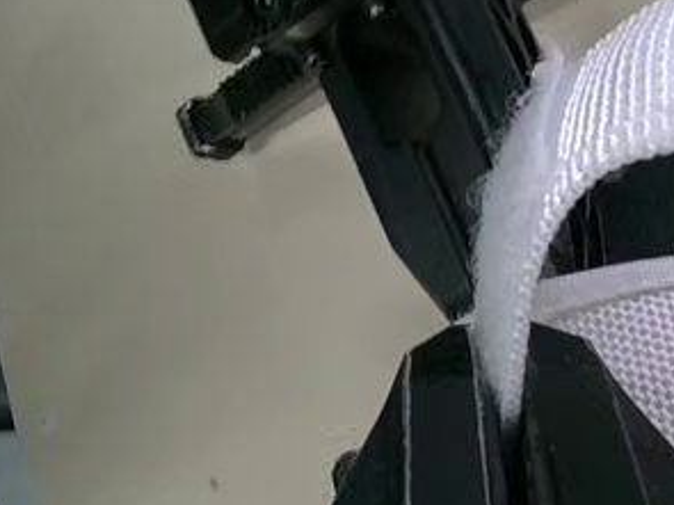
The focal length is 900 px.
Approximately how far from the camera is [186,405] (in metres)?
0.22

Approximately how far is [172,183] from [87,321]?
41 millimetres

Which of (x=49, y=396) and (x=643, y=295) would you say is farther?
(x=49, y=396)

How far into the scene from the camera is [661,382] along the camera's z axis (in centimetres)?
10.5

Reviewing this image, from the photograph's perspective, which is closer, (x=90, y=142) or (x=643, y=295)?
(x=643, y=295)

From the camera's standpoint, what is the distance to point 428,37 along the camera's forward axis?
0.436ft

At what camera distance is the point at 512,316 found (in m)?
0.09

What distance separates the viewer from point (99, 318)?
0.759 feet

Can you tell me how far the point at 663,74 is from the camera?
0.266 ft

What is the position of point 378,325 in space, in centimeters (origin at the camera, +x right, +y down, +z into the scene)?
(1.0, 1.7, 20.5)

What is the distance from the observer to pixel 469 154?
0.441ft

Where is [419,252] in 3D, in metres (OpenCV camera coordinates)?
(0.013, 0.000, 0.143)

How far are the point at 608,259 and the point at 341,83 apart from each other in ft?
0.17

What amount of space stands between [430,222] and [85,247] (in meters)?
0.13

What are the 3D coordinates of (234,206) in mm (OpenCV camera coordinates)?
(-25, -11, 228)

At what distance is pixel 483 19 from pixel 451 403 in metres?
0.07

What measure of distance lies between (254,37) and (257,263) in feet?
0.31

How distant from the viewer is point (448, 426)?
7.5 centimetres

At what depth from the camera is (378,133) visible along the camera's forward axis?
0.14 metres
